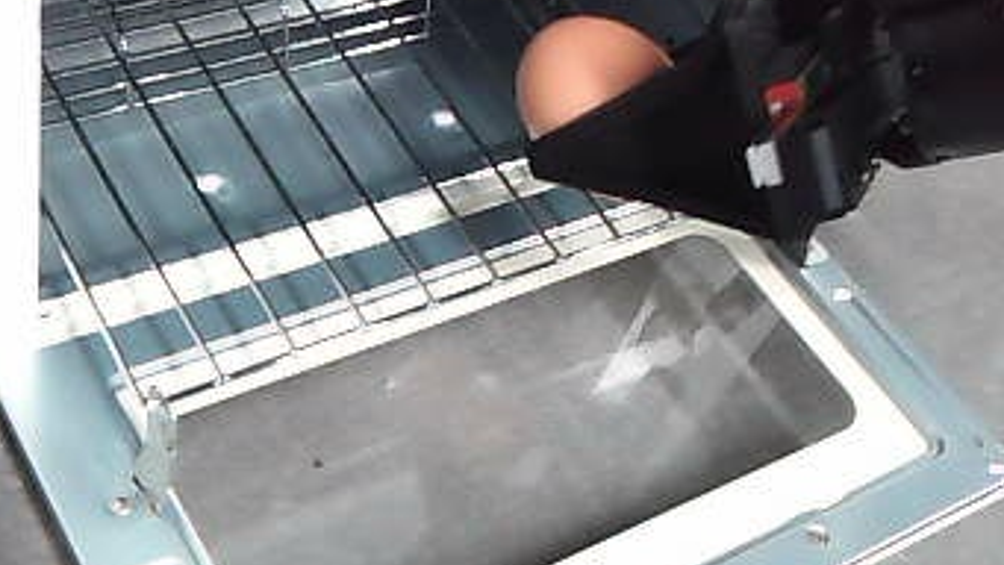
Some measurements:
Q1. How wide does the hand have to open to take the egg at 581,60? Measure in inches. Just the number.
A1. 1.7

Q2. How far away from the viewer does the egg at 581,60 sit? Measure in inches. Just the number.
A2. 16.5

